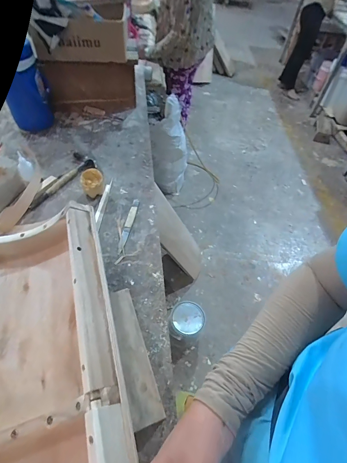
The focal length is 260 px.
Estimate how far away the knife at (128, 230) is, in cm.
64.3
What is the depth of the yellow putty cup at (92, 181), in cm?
67.6
